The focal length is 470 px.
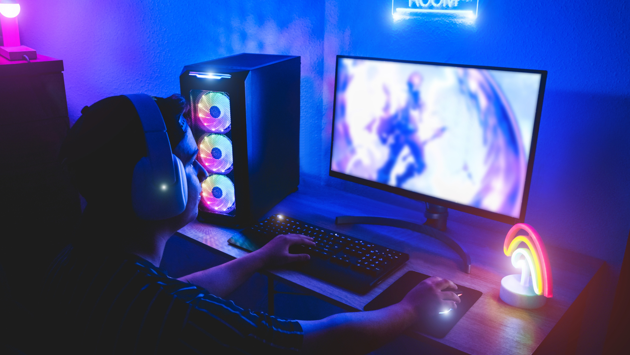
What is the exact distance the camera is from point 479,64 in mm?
1344

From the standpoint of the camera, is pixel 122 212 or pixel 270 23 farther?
pixel 270 23

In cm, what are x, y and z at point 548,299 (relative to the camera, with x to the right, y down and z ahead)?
(51, 27, 104)

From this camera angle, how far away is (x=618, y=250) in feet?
4.02

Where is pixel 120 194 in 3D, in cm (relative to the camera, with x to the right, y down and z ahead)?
(-36, 3, 86)

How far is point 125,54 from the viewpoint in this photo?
190cm

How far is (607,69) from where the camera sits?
1150mm

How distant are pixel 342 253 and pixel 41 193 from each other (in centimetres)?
108

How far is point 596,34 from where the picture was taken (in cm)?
115

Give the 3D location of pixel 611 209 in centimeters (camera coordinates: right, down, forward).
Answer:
(76, 8, 122)

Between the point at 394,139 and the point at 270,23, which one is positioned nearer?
the point at 394,139

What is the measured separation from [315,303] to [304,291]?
86 centimetres

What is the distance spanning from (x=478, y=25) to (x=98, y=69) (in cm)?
151

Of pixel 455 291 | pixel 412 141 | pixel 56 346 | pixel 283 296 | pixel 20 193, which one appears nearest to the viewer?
pixel 56 346

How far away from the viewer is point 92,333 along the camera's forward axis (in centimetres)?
74

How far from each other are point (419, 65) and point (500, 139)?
0.90 ft

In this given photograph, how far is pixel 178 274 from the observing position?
6.62 feet

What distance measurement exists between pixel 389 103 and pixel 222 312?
2.53ft

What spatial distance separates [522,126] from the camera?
3.55ft

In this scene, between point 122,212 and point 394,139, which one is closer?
point 122,212

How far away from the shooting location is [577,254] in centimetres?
127

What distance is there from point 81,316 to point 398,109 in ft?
2.94

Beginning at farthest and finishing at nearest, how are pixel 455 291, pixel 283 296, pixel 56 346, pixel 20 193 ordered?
pixel 283 296
pixel 20 193
pixel 455 291
pixel 56 346
